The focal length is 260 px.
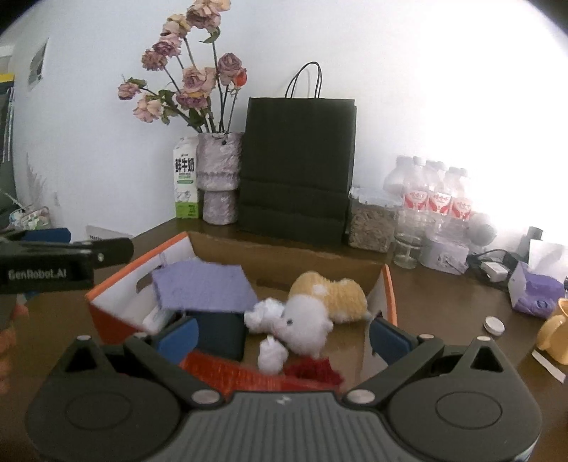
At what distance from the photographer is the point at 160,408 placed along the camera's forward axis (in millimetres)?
47

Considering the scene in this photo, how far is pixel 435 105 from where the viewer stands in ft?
1.606

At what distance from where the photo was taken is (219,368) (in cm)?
19.8

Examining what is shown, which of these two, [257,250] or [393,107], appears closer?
[257,250]

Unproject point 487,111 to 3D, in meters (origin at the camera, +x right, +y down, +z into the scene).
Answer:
(0.510, -0.364, 0.441)

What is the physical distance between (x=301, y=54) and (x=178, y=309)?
2.168 feet

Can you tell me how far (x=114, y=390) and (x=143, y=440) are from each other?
0.066 feet

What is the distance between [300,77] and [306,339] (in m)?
0.624

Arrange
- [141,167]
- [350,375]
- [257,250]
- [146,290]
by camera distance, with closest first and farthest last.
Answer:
[350,375], [146,290], [257,250], [141,167]

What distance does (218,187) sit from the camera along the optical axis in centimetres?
63.8

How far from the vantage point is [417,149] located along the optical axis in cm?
55.4

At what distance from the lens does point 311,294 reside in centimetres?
32.0

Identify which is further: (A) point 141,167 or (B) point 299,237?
(A) point 141,167

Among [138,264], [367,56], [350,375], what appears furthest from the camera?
[367,56]

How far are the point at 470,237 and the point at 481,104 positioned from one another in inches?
13.77

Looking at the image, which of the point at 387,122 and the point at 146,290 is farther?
the point at 387,122

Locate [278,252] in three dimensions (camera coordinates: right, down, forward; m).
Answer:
(-0.009, -0.006, 0.403)

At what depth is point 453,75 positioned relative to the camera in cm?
43.7

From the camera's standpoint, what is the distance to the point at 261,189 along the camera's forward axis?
1.998ft

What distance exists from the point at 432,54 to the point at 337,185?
443mm

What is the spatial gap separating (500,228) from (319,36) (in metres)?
0.700

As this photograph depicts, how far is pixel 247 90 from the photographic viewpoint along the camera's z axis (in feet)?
2.041

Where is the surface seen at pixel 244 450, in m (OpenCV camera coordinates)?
(-0.008, 0.036, 0.039)
